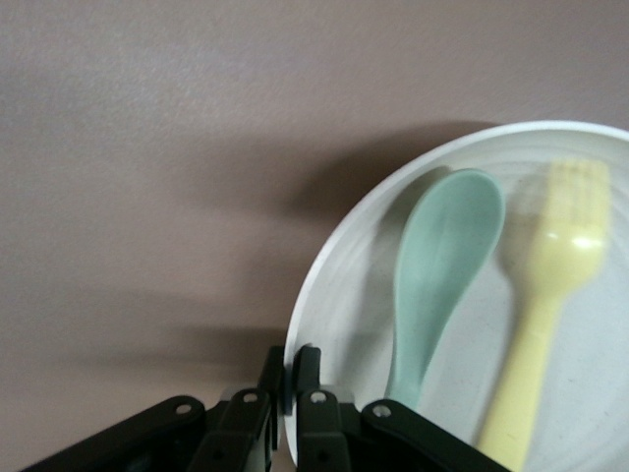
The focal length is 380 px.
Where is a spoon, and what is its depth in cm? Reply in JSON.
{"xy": [453, 228], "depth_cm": 15.2}
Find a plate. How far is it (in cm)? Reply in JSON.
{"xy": [341, 317], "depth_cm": 16.3}
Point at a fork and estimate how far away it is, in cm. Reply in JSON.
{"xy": [568, 243], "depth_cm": 15.6}
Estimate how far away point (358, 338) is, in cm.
16.8
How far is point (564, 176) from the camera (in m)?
0.152
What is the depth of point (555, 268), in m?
0.161
